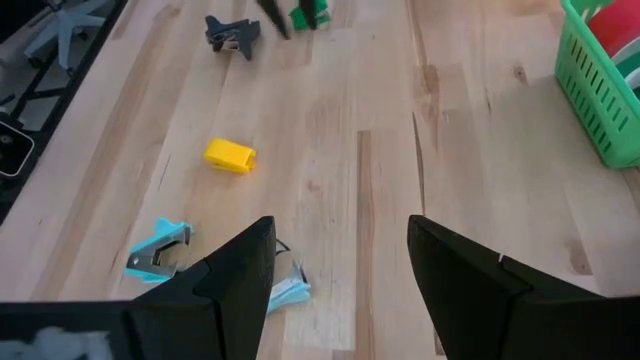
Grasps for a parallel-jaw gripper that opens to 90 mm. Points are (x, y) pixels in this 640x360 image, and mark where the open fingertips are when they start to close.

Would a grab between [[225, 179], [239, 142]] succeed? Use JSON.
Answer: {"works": true}

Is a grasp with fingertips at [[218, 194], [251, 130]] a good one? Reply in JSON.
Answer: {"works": true}

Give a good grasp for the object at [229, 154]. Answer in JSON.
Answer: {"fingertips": [[223, 181], [243, 140]]}

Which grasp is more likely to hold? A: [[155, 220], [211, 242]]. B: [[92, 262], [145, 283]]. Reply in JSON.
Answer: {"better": "A", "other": "slips"}

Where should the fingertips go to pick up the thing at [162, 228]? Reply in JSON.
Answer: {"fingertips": [[146, 230], [185, 269]]}

